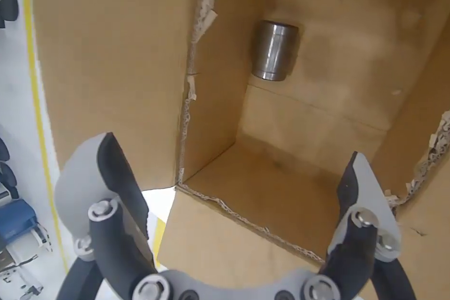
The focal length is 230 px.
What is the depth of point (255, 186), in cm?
33.7
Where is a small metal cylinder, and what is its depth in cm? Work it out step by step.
Location: (275, 51)
Endpoints: (269, 80), (280, 22)
Size in pixels = sqrt((280 - 269)^2 + (80 - 22)^2) = 59 px
Physical size: about 7.1 cm
Distance from the camera = focal length * physical size / size in pixels = 230 * 7.1 / 59 = 27.7 cm
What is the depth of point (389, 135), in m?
0.303
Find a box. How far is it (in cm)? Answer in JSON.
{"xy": [109, 11], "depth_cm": 16.7}
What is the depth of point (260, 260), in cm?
27.1
